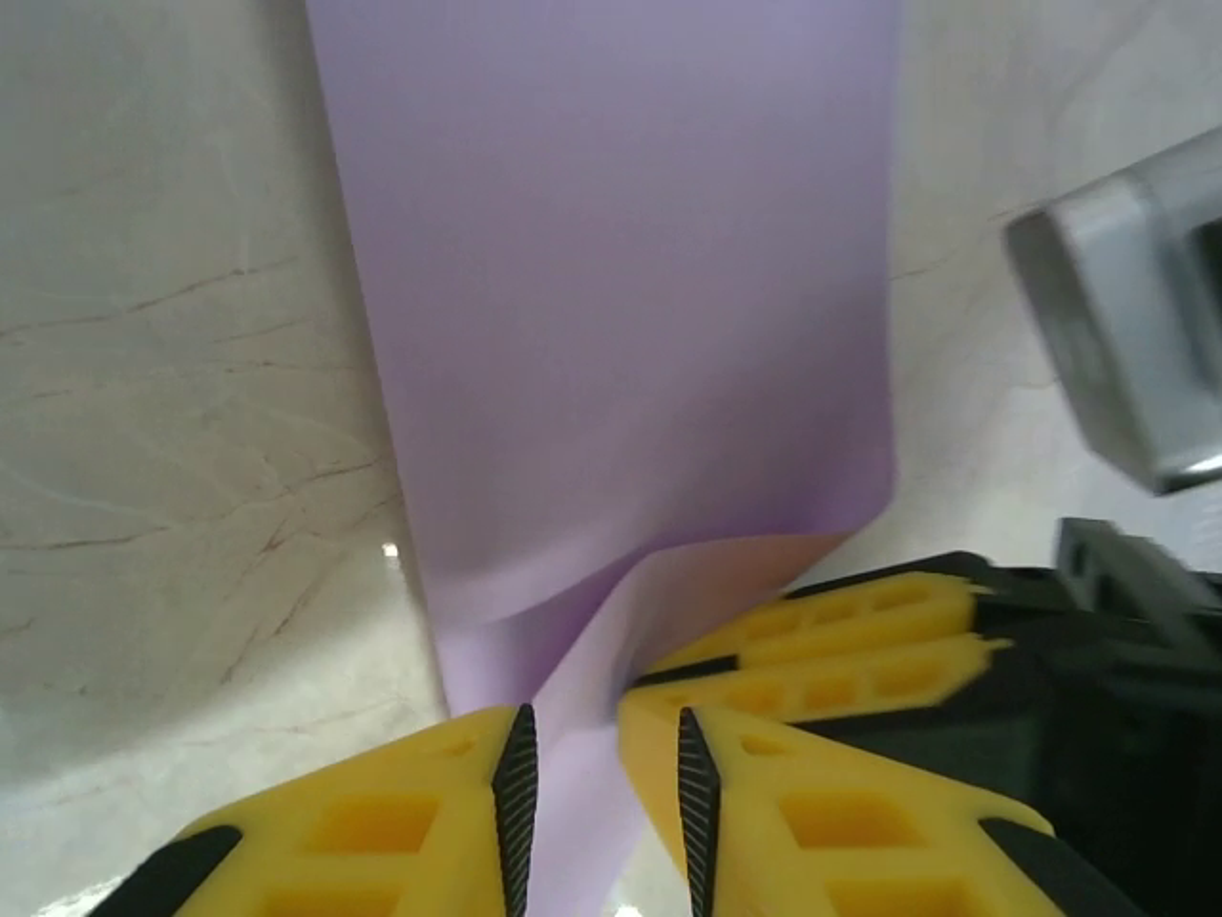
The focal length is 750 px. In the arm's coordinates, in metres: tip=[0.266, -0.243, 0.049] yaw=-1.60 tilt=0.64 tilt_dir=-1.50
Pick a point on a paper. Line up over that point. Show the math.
Paper: pixel (611, 289)
Where the gripper would land: (484, 625)
Error right in the image ≈ 0.024 m
Error up in the image ≈ 0.050 m
Image right, in the arm's axes = (cos(yaw), sin(yaw)) = (cos(-1.60), sin(-1.60)) = (-0.029, -1.000)
Image up, in the arm's axes = (-sin(yaw), cos(yaw)) = (1.000, -0.029)
Move = error right * image right + error up * image up = 0.024 * (-0.029, -1.000) + 0.050 * (1.000, -0.029) = (0.049, -0.025) m
New position = tip + move = (0.266, -0.243) + (0.049, -0.025) = (0.315, -0.268) m
Distance to move = sqrt(0.049^2 + (-0.025)^2) = 0.055 m
Lined up to begin with (within 0.02 m)? 0.055 >= 0.02, so no
